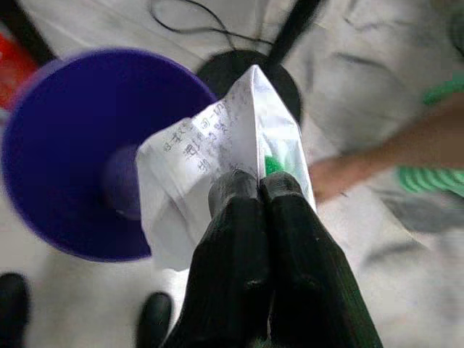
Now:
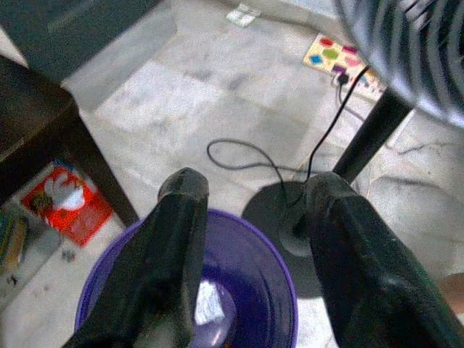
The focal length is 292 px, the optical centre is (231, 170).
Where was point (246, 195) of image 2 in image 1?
[196, 63]
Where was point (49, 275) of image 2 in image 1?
out of view
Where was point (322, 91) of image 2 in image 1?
out of view
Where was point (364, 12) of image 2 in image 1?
out of view
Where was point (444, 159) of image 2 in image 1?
[400, 40]
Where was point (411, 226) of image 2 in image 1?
[353, 105]
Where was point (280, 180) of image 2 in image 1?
[233, 48]
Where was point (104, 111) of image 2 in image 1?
out of view
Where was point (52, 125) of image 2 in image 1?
out of view
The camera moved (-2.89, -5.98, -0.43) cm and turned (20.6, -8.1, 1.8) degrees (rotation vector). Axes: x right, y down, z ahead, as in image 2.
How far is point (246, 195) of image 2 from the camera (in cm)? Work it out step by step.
Same point in image 1: (196, 63)
Lens distortion: small
With the camera's turn undone = (196, 63) rotated by (-20.6, 8.1, -1.8) degrees = (237, 173)
Shift in y = 173 − 195 = -22 px
Pixels from centre = 173 − 170 = 3 px
Depth = (focal length × move down − pixels from centre × move ahead) ÷ shift = (292 × (-5.98) − 3 × (-0.43)) ÷ (-22) = (-1746.16 − (-1.29)) ÷ (-22) = -1744.87 ÷ (-22) = 79.3 cm
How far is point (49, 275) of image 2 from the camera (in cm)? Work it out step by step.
Same point in image 1: out of view, so can't triangulate
Depth by eye ≈ 67.0 cm
